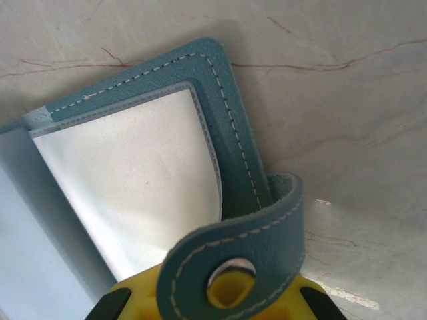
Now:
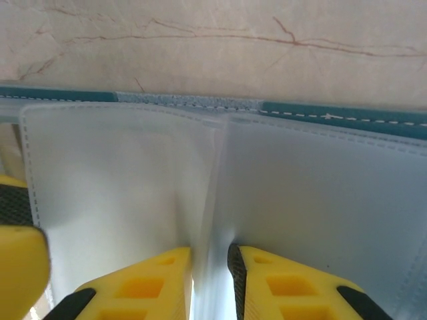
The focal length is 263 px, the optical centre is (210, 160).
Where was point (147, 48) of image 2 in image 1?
[24, 82]
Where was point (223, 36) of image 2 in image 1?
[73, 66]
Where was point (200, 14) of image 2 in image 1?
[51, 51]
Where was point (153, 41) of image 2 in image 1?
[26, 76]
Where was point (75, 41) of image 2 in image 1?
out of view
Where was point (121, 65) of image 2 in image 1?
[11, 98]
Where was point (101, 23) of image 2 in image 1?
out of view
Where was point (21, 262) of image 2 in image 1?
out of view
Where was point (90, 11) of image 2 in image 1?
out of view
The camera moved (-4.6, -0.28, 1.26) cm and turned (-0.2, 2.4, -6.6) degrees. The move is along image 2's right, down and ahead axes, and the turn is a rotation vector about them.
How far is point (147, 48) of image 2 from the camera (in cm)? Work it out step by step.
Same point in image 1: (24, 82)
Lens distortion: small
With the camera's turn undone = (24, 82) rotated by (0.2, -2.4, 6.6) degrees = (17, 56)
Parallax in x = 17 - 147 = -130 px
Pixels from centre = 17 - 210 = -193 px
Depth = (focal length · move right - pixels from centre · move ahead) / parallax = (263 · (-4.6) - (-193) · 1.26) / (-130) = (-1209.8 - (-243.18)) / (-130) = -966.62 / (-130) = 7.4 cm
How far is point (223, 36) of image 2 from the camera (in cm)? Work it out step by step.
Same point in image 1: (73, 66)
Lens distortion: small
With the camera's turn undone = (73, 66) rotated by (0.2, -2.4, 6.6) degrees = (71, 47)
Parallax in x = 71 - 223 = -152 px
Pixels from centre = 71 - 210 = -139 px
Depth = (focal length · move right - pixels from centre · move ahead) / parallax = (263 · (-4.6) - (-139) · 1.26) / (-152) = (-1209.8 - (-175.14)) / (-152) = -1034.66 / (-152) = 6.8 cm
